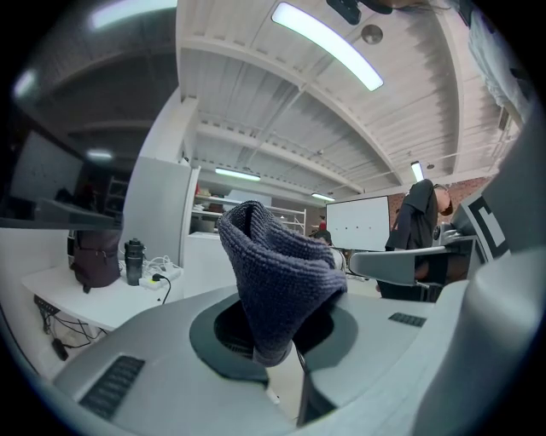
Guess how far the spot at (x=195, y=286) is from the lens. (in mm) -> Depth: 356mm.
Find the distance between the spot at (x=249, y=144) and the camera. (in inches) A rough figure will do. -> I'd say 93in.
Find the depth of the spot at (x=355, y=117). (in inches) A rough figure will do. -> The camera is 60in from the spot at (x=355, y=117).
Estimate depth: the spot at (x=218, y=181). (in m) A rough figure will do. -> About 3.79m.
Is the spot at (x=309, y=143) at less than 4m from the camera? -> Yes.
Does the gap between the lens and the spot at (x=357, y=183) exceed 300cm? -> Yes.
